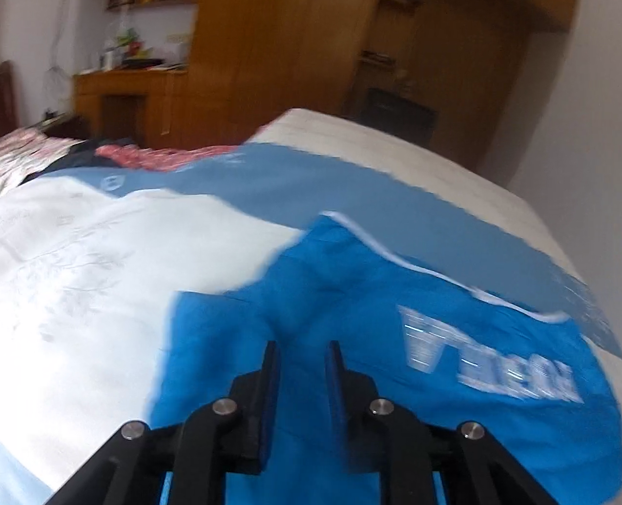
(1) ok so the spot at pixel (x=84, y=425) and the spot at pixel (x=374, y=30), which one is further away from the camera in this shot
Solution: the spot at pixel (x=374, y=30)
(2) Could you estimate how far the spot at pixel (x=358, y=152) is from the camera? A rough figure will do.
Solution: 0.66 m
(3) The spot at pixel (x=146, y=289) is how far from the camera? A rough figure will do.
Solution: 0.23 m
